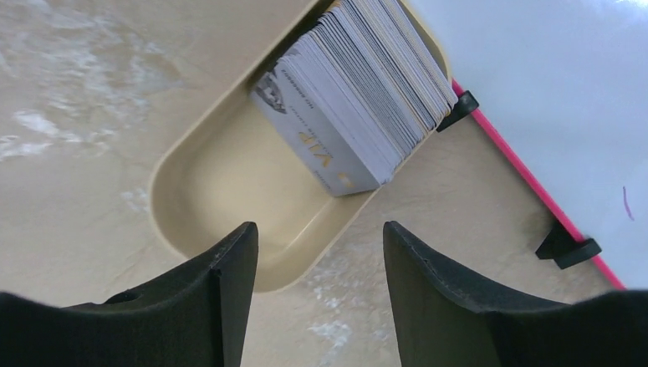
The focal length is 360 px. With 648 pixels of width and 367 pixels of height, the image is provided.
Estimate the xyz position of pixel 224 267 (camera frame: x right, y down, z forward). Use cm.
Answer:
(-2.7, 2.3, 9.7)

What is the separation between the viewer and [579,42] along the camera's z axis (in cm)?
21.1

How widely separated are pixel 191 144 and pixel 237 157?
0.03 m

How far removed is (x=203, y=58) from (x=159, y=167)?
7.7cm

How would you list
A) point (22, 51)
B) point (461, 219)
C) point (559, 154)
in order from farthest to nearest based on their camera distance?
point (461, 219) > point (559, 154) > point (22, 51)

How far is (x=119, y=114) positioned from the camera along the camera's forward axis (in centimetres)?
21.3

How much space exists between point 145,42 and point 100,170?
8.0 centimetres

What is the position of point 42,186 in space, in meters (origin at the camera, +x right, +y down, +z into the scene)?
(-0.162, 0.002, 0.206)

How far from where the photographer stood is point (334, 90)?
190mm

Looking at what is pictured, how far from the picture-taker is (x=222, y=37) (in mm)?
224

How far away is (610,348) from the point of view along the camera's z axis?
0.117 ft

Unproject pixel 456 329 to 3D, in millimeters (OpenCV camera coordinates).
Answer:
(25, 28, 67)

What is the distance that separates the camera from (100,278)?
0.22 m

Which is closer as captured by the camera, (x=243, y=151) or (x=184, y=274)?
(x=184, y=274)

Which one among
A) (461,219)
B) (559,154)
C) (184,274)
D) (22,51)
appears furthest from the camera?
(461,219)

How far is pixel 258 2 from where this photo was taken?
227mm

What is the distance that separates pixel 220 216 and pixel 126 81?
0.10 m

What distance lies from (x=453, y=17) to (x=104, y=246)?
0.25 m

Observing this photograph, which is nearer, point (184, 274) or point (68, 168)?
point (184, 274)

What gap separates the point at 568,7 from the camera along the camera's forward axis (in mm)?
204

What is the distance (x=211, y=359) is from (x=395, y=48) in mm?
171

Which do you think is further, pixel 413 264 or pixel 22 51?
pixel 22 51

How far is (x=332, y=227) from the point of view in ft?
0.73
